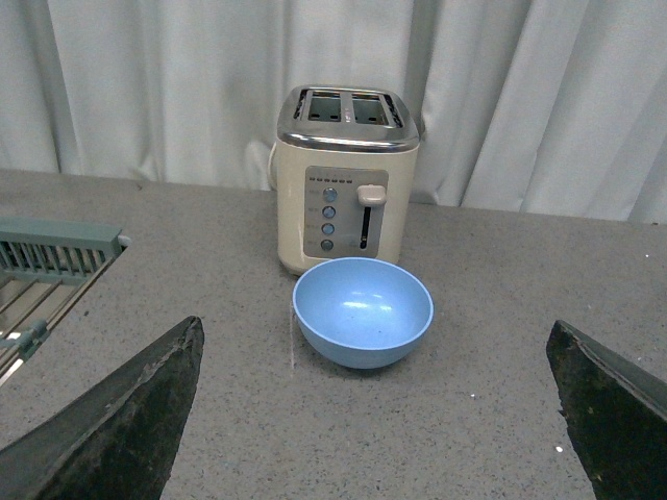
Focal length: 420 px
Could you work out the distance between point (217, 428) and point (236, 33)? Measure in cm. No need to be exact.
about 52 centimeters
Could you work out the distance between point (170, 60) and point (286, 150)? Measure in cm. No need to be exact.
about 32 centimeters
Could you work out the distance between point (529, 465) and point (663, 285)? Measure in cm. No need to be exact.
about 39 centimeters
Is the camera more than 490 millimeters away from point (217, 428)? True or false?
false
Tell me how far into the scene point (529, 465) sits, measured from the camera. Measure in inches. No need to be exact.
about 13 inches
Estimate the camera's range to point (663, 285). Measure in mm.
about 558 millimeters
